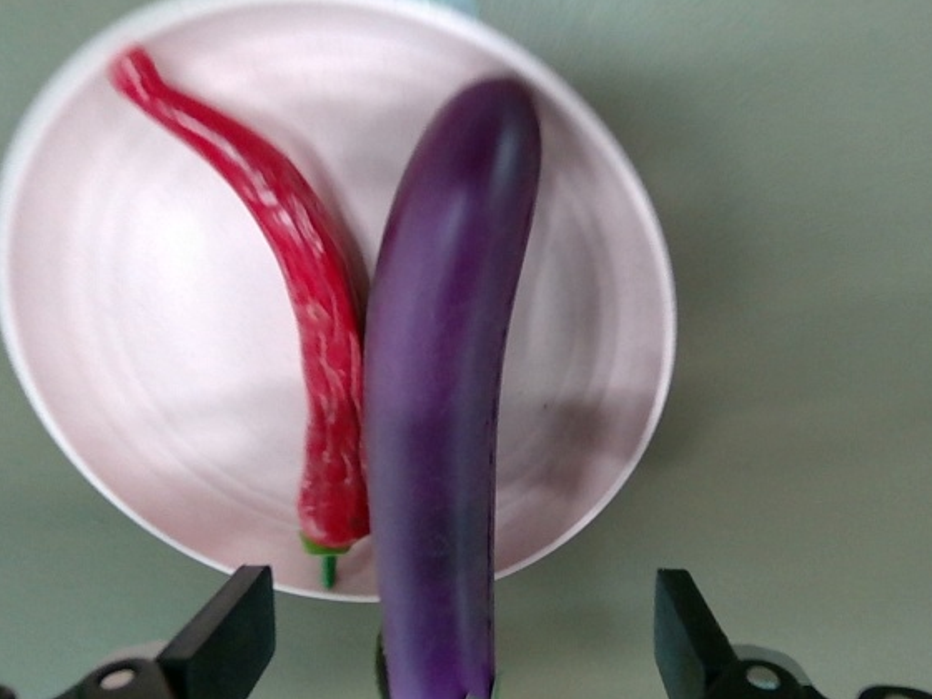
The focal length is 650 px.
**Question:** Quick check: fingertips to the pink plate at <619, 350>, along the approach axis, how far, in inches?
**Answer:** about 1.7 inches

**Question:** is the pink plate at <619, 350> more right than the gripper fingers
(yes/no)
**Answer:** yes

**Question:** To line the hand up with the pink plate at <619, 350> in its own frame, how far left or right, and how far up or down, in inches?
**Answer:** 1.8 inches to the right, then 2.2 inches up

